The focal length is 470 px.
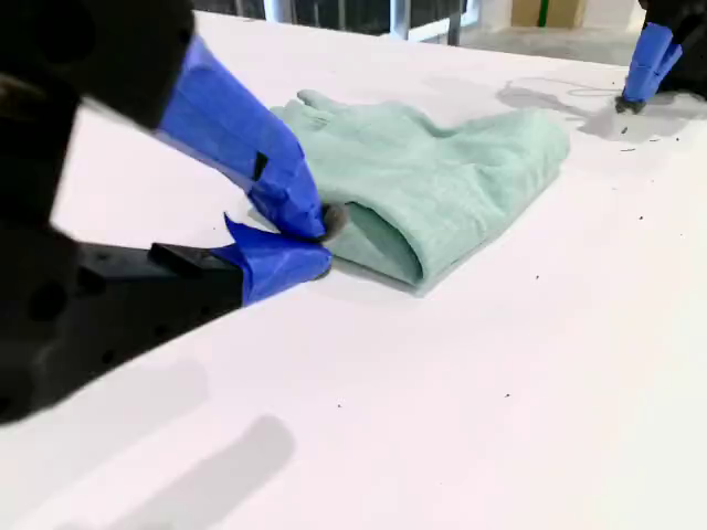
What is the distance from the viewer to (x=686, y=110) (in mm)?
256

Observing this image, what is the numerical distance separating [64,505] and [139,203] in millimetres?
124

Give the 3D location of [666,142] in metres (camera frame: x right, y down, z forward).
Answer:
(0.135, -0.058, 0.228)

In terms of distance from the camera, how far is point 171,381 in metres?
0.12

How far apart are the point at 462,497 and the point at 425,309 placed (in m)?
0.06

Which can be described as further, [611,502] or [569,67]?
[569,67]

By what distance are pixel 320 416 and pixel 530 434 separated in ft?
0.16

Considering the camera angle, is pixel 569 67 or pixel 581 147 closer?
pixel 581 147

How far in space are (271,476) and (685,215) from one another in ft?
0.56

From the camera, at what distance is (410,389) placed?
11.9 centimetres

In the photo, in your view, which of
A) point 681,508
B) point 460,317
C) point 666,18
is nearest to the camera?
point 681,508

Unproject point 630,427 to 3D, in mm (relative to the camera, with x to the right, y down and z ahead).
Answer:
(57, 43, 110)

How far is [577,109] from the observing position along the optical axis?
0.863 ft

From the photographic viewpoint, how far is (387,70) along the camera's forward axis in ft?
1.06

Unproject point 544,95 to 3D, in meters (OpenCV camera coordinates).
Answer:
(0.097, -0.103, 0.281)

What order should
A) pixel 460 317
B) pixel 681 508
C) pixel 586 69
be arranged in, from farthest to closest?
pixel 586 69 → pixel 460 317 → pixel 681 508

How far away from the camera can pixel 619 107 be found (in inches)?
10.32

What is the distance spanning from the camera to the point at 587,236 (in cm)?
17.0

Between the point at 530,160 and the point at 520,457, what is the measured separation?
0.398ft

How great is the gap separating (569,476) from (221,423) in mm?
78

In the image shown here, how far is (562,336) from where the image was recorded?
0.13 m

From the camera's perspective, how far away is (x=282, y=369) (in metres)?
0.12

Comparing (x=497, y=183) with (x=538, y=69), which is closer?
(x=497, y=183)
